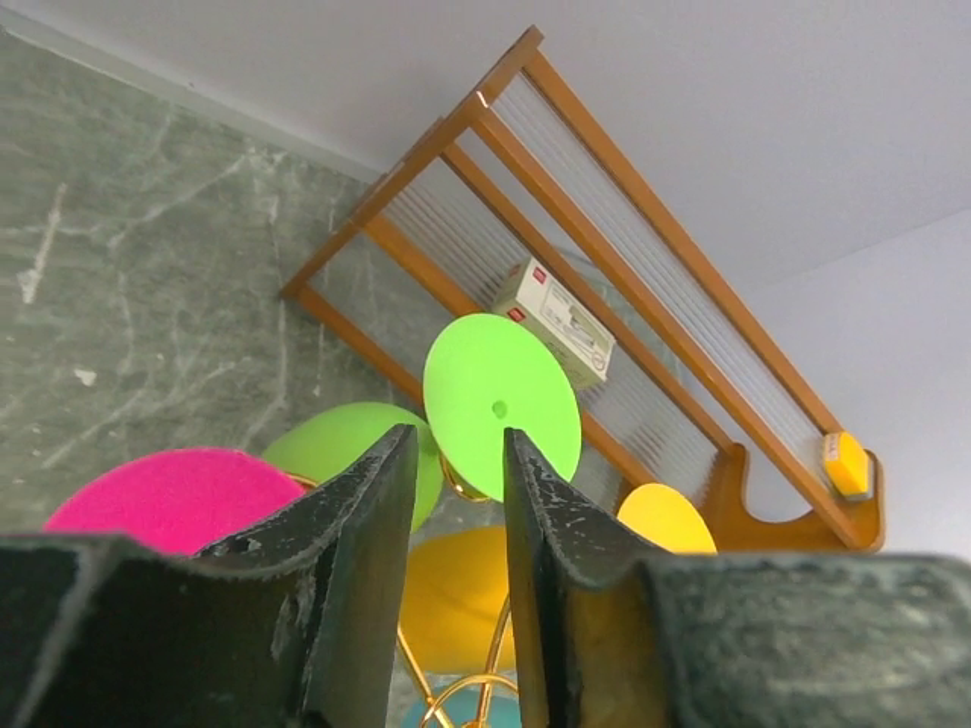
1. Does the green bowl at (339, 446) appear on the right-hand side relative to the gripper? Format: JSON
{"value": false}
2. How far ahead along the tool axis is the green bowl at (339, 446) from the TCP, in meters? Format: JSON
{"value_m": 0.065}
